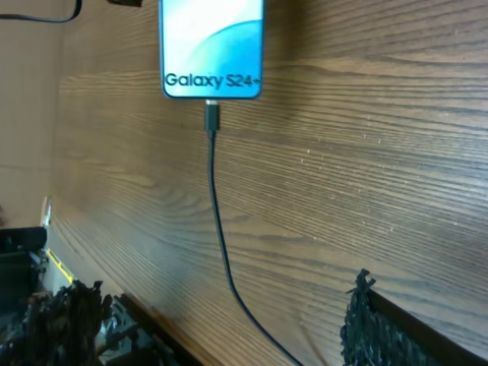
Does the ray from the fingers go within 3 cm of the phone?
No
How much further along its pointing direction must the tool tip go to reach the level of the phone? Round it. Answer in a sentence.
The axial distance from the jaws to the phone is 20 cm.
